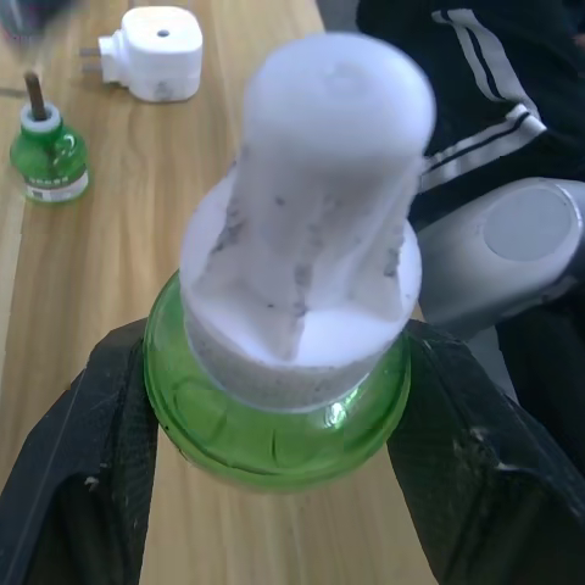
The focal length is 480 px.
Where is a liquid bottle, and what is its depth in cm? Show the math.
Pixel: (50, 152)
Opposite edges: (10, 154), (70, 127)
Size in the image = √((70 − 10)² + (154 − 127)²) = 66 px
Physical size ≈ 3.6 cm
Distance from the camera = focal length × physical size / size in the image = 480 × 3.6 / 66 = 26.2 cm
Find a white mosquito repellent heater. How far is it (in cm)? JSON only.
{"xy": [156, 50], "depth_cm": 31.0}
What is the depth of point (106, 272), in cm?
27.2
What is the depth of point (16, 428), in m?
0.223
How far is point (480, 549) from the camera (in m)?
0.063
